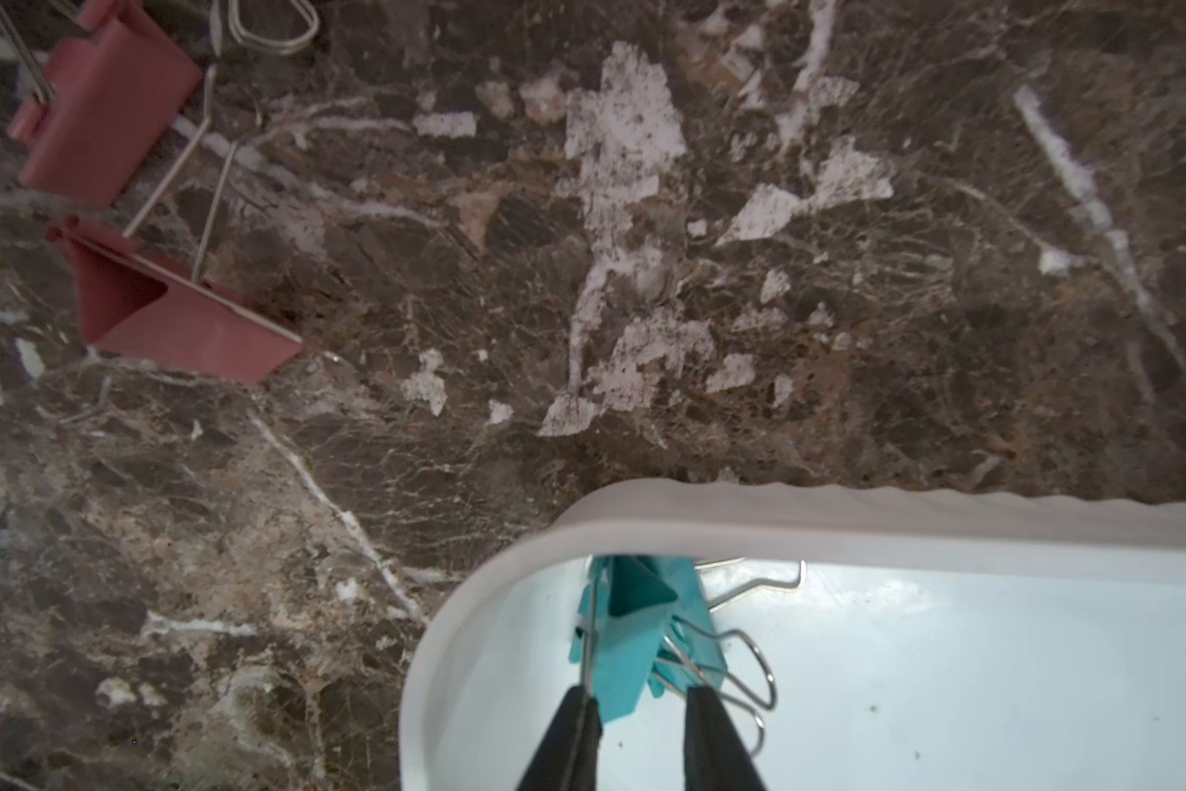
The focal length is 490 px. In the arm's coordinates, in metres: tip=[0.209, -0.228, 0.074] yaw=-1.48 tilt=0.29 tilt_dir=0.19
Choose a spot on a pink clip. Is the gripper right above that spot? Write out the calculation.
Pink clip: pixel (155, 316)
Going straight down, the gripper lands at: (647, 563)
Error right in the image ~ -0.112 m
Error up in the image ~ 0.072 m
Image right, in the arm's axes = (cos(yaw), sin(yaw)) = (cos(-1.48), sin(-1.48)) = (0.091, -0.996)
Image up, in the arm's axes = (-sin(yaw), cos(yaw)) = (0.996, 0.091)
Move = error right * image right + error up * image up = -0.112 * (0.091, -0.996) + 0.072 * (0.996, 0.091) = (0.062, 0.118) m
New position = tip + move = (0.209, -0.228) + (0.062, 0.118) = (0.271, -0.110) m
Distance to move = sqrt(0.062**2 + 0.118**2) = 0.133 m
Lined up (within 0.02 m)? 0.133 >= 0.02, so no
